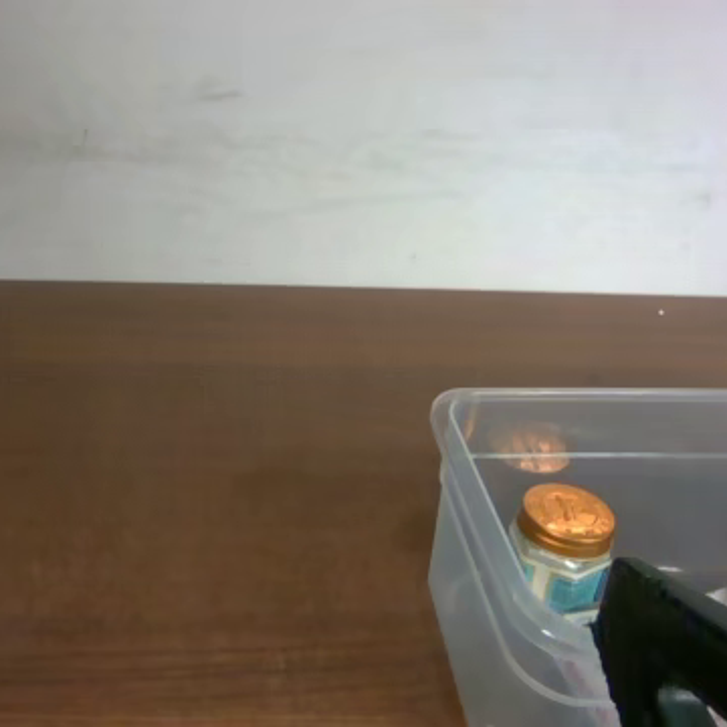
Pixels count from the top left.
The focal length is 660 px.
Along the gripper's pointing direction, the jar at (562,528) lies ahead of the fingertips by 0.14 m.
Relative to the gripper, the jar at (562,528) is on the right.
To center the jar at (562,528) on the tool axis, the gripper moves 0.11 m right and 0.11 m down.
